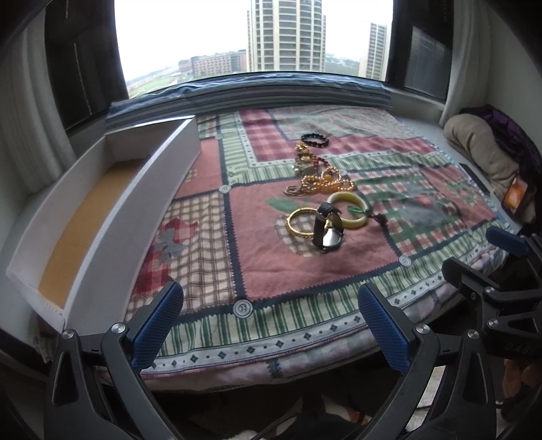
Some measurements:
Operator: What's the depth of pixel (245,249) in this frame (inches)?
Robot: Around 12.0 inches
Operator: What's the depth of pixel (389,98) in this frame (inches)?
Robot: Around 28.3 inches
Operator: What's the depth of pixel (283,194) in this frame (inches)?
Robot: Around 15.2 inches
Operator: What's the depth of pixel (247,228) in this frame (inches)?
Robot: Around 13.0 inches
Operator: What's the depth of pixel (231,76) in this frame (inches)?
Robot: Around 26.7 inches
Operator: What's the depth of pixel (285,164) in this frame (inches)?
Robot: Around 17.7 inches
